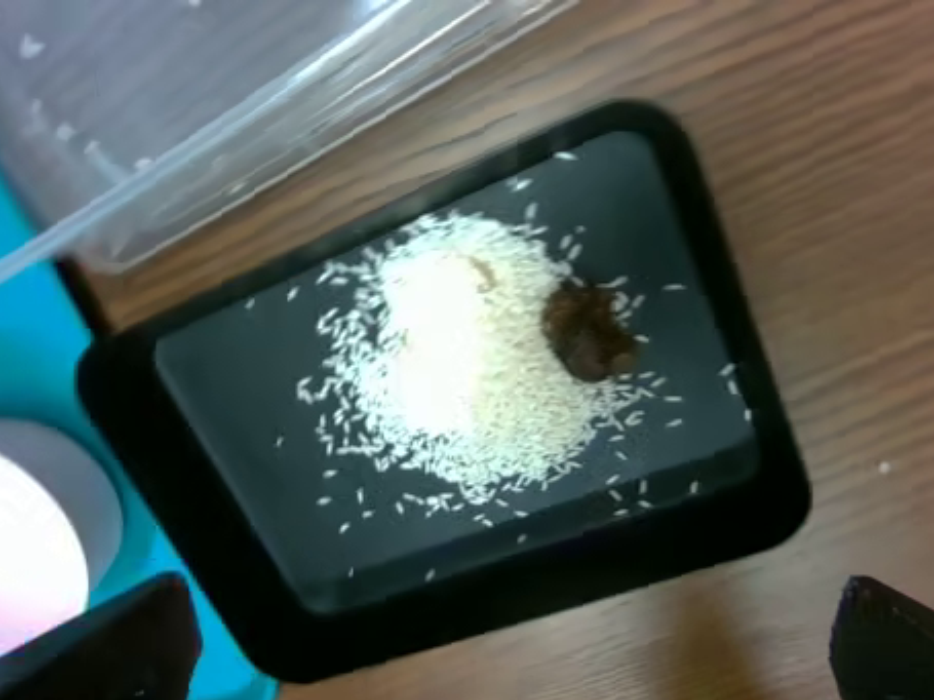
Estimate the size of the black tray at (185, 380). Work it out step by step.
Real size ≈ 27.5 cm
Edge pixels: (156, 514), (745, 306)
Size in pixels = sqrt((745 - 156)^2 + (514 - 306)^2) = 625 px
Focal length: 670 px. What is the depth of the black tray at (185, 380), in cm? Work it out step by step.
Distance = focal length * real size / size in pixels = 670 * 27.5 / 625 = 29.5 cm
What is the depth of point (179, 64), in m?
0.267
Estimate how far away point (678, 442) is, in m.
0.302
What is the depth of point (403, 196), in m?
0.280
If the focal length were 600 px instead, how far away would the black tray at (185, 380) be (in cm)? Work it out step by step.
Distance = focal length * real size / size in pixels = 600 * 27.5 / 625 = 26.4 cm
